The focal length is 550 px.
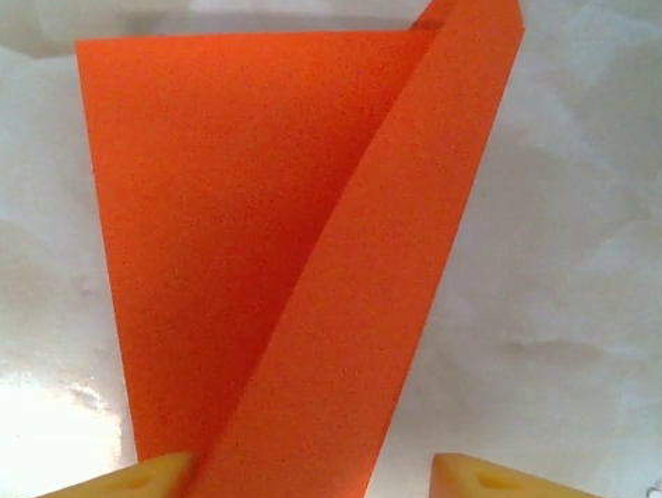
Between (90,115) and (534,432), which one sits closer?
(90,115)

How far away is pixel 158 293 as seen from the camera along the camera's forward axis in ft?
0.340

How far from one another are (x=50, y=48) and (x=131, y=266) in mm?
41

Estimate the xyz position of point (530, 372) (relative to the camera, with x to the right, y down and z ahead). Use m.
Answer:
(0.042, 0.026, 0.115)

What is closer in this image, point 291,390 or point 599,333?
point 291,390

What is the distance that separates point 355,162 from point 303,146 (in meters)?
0.010

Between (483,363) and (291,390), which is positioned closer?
(291,390)

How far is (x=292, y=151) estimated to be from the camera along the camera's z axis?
0.339 feet

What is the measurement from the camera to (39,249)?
0.100 m

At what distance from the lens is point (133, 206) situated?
0.101 meters

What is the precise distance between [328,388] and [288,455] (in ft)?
0.044

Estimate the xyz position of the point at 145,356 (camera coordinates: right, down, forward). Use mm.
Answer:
(-36, 21, 104)

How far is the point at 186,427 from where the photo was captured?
0.107 m

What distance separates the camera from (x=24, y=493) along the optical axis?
10.5cm

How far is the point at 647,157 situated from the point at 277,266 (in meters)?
0.077

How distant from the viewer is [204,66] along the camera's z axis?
0.324ft

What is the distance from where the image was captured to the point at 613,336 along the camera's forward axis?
11.7cm

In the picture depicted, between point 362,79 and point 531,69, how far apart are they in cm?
3.3

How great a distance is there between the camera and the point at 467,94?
10.3 cm

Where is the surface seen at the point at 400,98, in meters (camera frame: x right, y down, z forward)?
(0.012, -0.026, 0.098)
